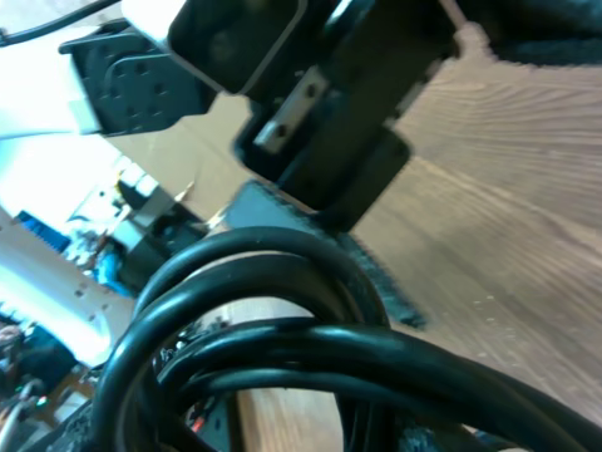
Of pixel column 537, row 114 and pixel column 206, row 384, the one farther from the camera is pixel column 537, row 114.
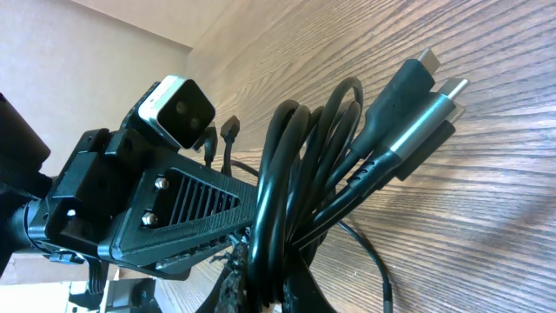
Of pixel column 343, row 163 and pixel column 62, row 117, the one farther from the camera is pixel column 62, row 117.
